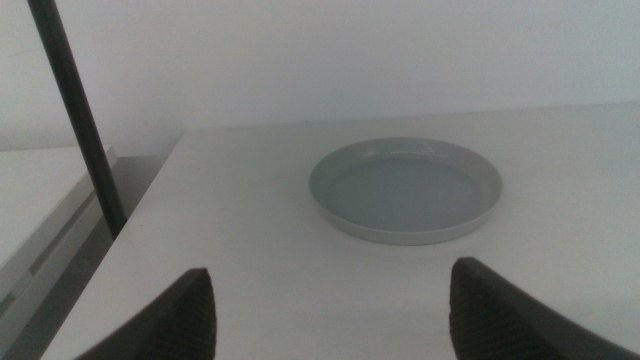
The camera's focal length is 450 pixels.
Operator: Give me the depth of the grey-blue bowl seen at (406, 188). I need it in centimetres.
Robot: about 46.2 centimetres
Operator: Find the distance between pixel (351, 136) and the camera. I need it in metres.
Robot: about 0.591 metres
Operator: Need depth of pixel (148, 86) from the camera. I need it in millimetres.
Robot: about 616 millimetres
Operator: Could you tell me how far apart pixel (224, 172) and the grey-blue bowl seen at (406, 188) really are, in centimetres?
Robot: about 21.2 centimetres
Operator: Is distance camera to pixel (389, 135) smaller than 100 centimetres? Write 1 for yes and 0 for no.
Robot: 1
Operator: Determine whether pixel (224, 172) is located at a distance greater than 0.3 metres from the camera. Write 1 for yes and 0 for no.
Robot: 1
